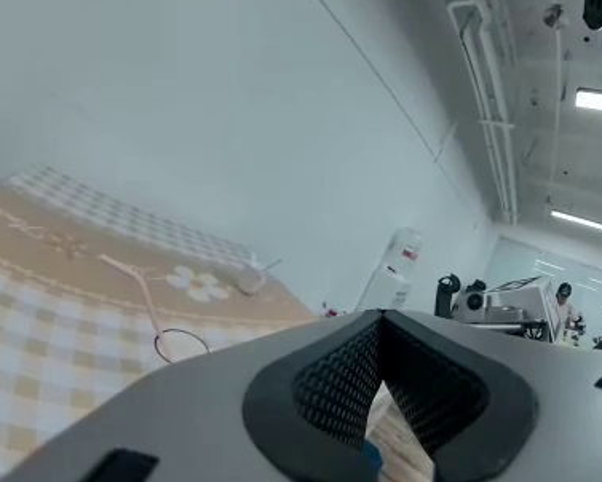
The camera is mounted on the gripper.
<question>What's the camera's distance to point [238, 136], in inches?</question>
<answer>Roughly 45.3 inches.</answer>
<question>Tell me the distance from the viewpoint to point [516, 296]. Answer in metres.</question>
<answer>Roughly 0.171 metres.</answer>
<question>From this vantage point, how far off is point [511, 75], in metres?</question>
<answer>Roughly 1.356 metres.</answer>
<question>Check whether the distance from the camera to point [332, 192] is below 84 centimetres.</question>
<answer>Nope.</answer>
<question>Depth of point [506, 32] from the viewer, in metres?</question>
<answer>Roughly 1.017 metres.</answer>
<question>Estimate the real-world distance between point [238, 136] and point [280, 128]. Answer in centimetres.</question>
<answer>Roughly 22.9 centimetres.</answer>
